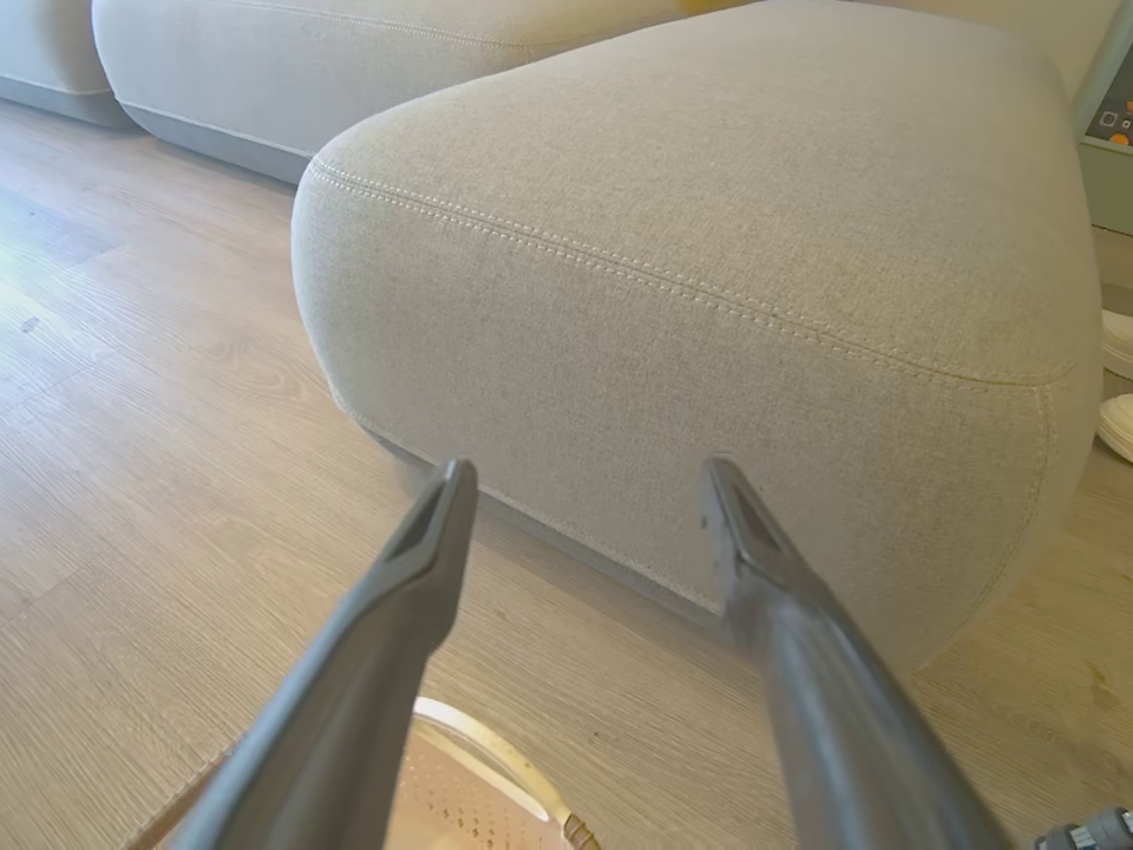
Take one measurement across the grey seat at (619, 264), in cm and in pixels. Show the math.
Physical size: about 51.4 cm
Edges: (301, 181), (1100, 391)
Apparent size = sqrt((1100 - 301)^2 + (391 - 181)^2) = 826 px
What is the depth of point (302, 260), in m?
0.43
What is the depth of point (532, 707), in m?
0.47
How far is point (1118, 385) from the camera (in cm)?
82.7
